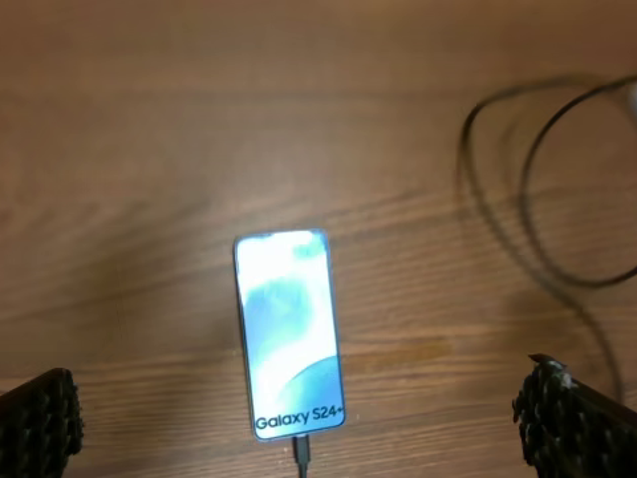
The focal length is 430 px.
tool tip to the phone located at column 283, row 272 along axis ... 22.8 cm
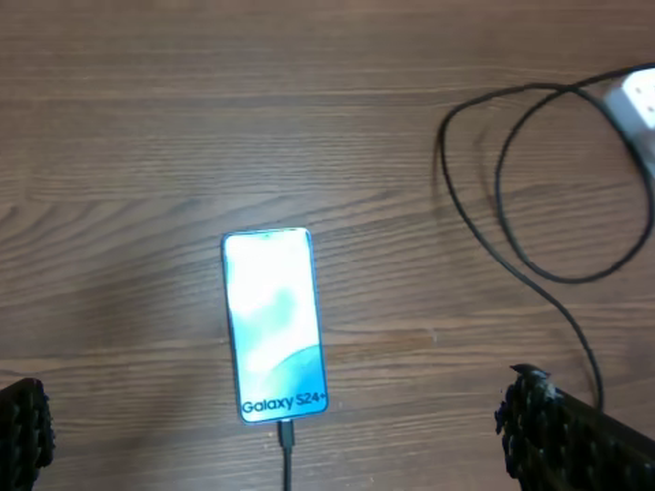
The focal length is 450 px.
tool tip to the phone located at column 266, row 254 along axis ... 26.7 cm
